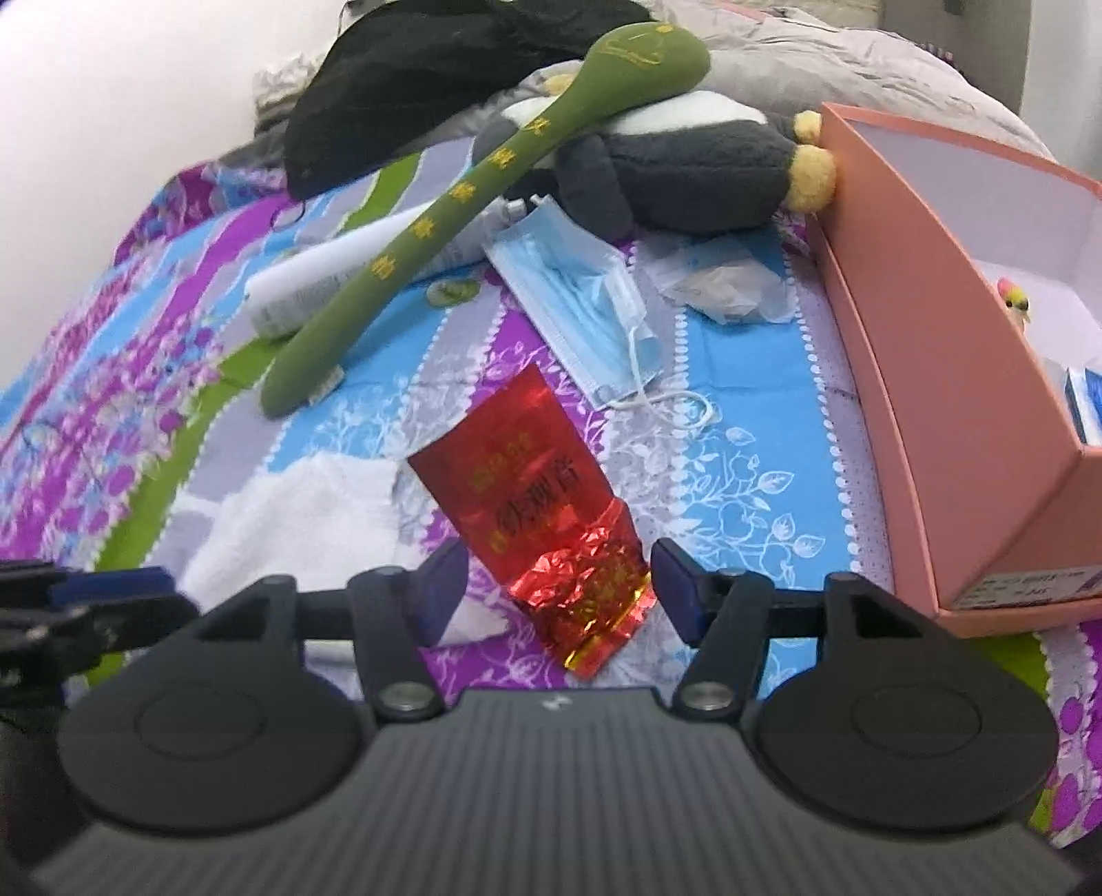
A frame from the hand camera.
**Depth reading at the blue face mask? A rough figure will do.**
335 millimetres

**Depth reading at the pink box? A rough figure will do.**
116 millimetres

**Depth reading at the small plush toy at (702, 163)? A rough figure will do.**
290 millimetres

**The blue face mask: how wide? A rough figure will do.**
64 millimetres

